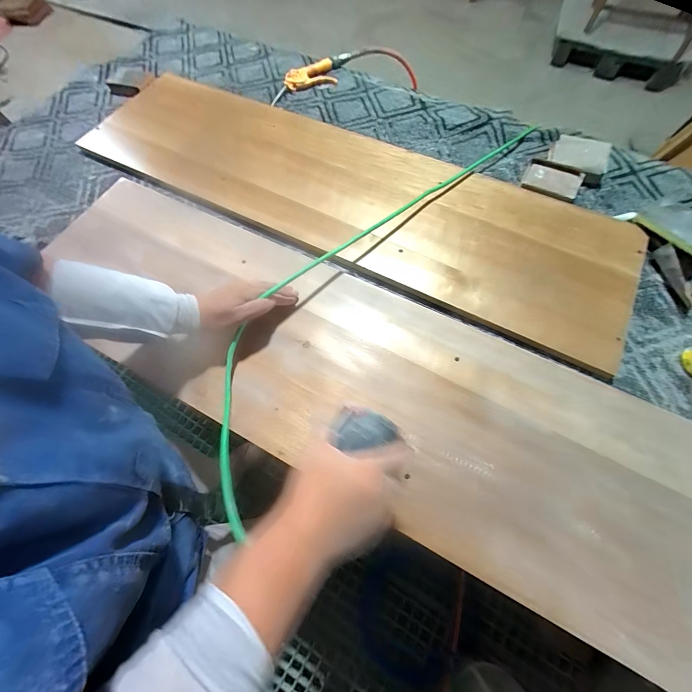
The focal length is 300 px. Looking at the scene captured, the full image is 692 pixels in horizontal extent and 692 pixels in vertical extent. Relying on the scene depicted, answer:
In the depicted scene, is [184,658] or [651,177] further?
[651,177]

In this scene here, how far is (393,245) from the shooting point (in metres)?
0.56

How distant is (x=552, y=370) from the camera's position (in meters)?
0.45

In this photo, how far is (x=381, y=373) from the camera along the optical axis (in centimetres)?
46.4

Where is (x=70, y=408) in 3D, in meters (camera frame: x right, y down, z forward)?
(-0.209, 0.048, 0.227)

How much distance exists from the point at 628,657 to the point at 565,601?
0.07 m

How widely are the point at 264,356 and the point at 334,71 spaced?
859mm

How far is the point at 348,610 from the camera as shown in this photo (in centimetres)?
102.2

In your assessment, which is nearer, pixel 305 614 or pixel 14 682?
pixel 14 682

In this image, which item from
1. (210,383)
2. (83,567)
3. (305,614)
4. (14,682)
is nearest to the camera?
(14,682)

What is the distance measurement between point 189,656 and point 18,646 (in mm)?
92

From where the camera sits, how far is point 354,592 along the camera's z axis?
1.04m

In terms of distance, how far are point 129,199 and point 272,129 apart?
356 millimetres

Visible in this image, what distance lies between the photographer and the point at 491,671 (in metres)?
0.93

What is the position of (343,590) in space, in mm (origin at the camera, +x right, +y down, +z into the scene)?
(-8, 858, 1045)

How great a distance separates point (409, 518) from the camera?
1.273ft

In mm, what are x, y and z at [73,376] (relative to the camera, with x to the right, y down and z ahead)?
(-218, 24, 238)

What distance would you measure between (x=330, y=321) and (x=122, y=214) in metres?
0.51

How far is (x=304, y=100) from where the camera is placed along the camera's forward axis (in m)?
0.76

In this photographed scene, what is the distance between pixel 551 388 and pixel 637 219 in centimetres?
40.5

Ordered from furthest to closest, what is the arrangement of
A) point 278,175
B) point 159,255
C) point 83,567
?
point 278,175 > point 159,255 > point 83,567

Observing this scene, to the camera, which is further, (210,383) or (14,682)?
(210,383)

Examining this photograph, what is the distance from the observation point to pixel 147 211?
628 mm
